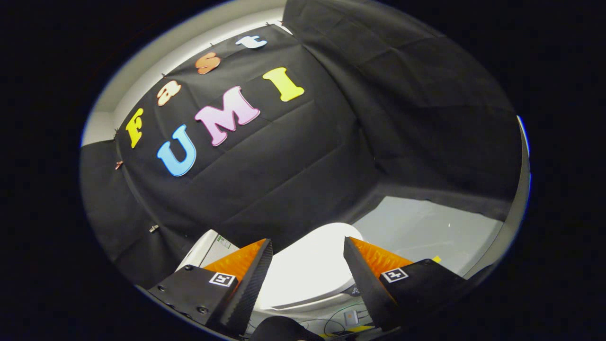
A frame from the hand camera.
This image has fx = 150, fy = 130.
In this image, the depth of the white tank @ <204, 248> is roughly 39 centimeters.
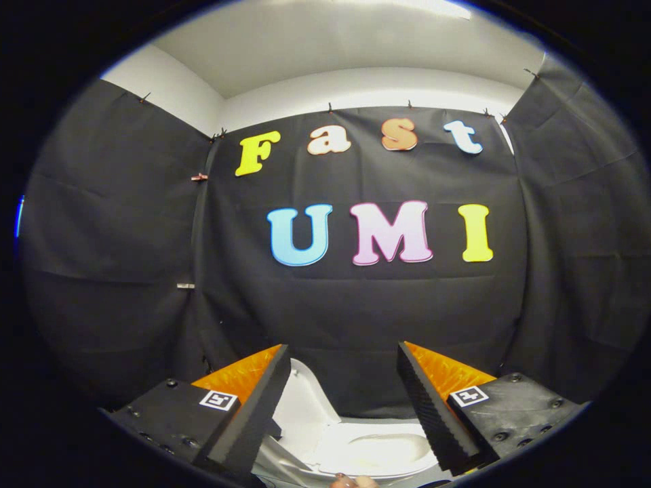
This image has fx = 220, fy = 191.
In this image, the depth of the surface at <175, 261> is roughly 111 centimeters.
